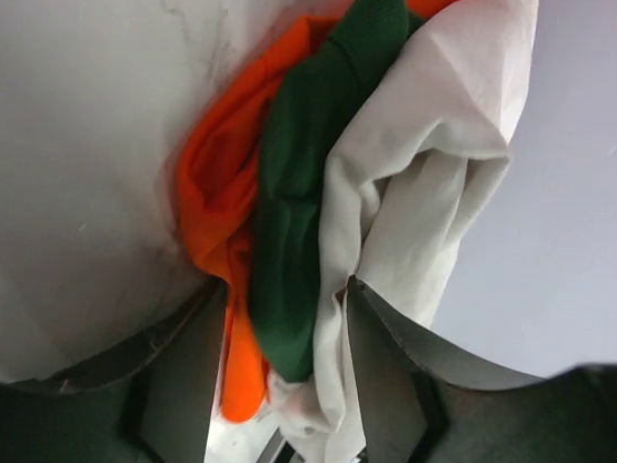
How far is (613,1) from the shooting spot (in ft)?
0.872

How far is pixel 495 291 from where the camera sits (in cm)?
45.2

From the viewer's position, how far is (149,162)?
0.325 feet

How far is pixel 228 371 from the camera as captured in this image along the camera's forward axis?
0.174m

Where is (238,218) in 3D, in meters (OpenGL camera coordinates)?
(-0.018, 0.003, -0.109)

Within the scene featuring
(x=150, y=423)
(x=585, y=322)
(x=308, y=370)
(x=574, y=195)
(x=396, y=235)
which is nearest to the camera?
(x=150, y=423)

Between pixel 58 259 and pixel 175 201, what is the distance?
0.112 feet

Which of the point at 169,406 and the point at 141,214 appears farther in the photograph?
the point at 141,214

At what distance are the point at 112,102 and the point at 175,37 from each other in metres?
0.021

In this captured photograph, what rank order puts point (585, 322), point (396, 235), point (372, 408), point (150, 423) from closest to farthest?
point (150, 423) → point (372, 408) → point (396, 235) → point (585, 322)

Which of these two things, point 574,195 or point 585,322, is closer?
point 574,195

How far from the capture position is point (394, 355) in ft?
0.278

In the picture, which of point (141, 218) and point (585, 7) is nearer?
point (141, 218)

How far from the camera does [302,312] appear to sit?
143 millimetres

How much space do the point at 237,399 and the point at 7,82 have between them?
0.503 feet

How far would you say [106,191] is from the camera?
0.297 feet

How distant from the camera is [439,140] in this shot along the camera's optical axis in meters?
0.117

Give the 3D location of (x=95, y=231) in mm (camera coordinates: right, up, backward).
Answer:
(-46, 0, -92)

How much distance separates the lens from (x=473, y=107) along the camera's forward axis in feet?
0.402

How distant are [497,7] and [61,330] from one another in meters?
0.208

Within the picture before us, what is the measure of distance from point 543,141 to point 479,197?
25.0 cm

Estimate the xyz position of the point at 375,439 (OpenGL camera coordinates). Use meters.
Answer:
(0.015, -0.048, -0.102)

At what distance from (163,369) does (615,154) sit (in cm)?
35.1
